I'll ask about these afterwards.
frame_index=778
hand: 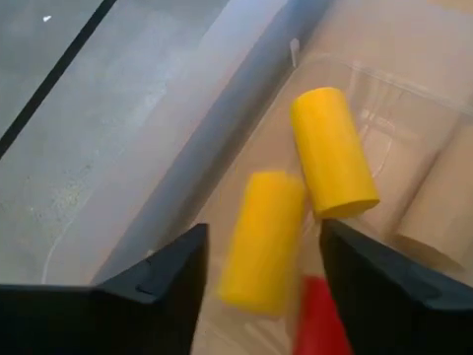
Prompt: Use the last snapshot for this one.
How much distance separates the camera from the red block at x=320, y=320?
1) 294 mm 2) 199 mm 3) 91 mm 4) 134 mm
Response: 4)

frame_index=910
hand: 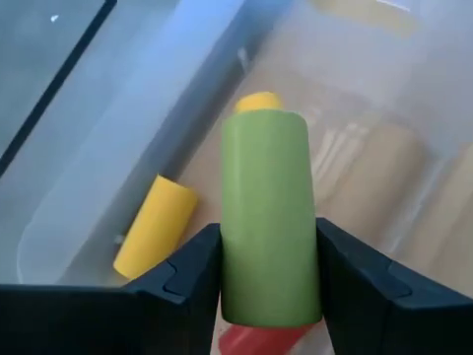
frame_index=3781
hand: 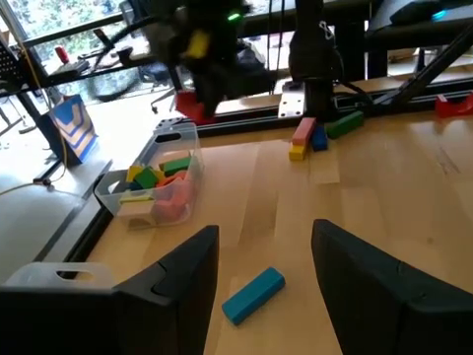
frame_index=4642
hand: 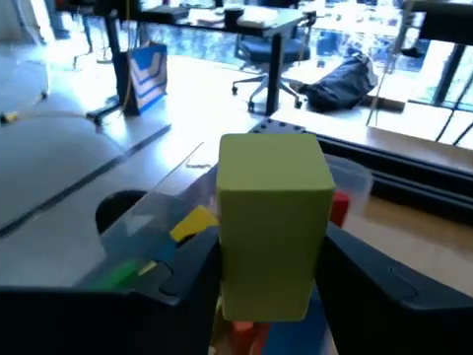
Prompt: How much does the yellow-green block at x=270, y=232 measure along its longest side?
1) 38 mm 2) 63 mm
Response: 2)

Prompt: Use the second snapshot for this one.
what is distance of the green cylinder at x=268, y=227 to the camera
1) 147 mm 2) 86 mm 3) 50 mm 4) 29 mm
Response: 2)

